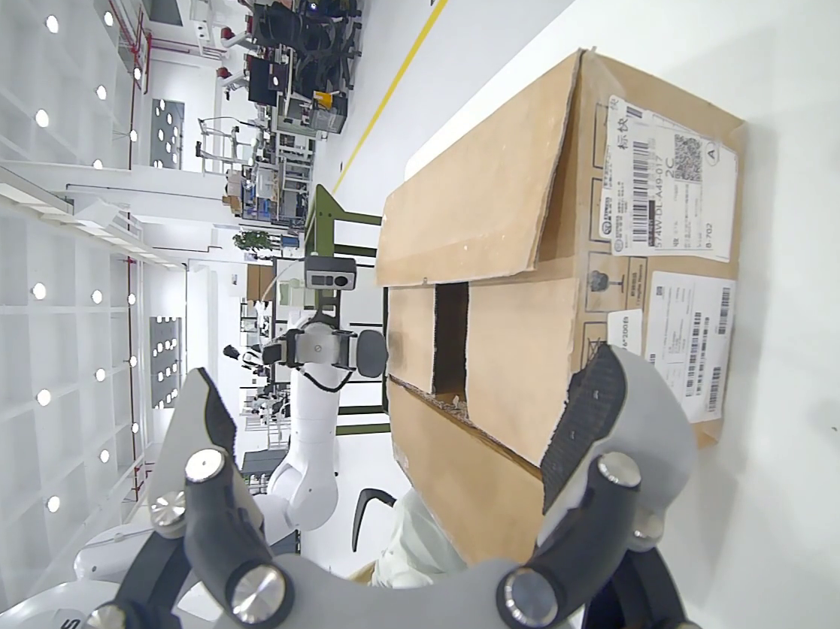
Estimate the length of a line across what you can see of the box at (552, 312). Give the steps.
Actual size ≈ 22.4 cm
Edge pixels: (540, 459), (574, 54)
Size in pixels = √((574 − 540)² + (459 − 54)²) = 406 px
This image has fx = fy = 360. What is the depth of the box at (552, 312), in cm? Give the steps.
Distance = focal length × actual size ÷ size in pixels = 360 × 22.4 ÷ 406 = 19.9 cm
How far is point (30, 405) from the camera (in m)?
4.414
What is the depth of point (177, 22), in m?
5.332
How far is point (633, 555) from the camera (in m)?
0.074
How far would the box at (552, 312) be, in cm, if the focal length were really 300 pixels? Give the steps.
Distance = focal length × actual size ÷ size in pixels = 300 × 22.4 ÷ 406 = 16.6 cm
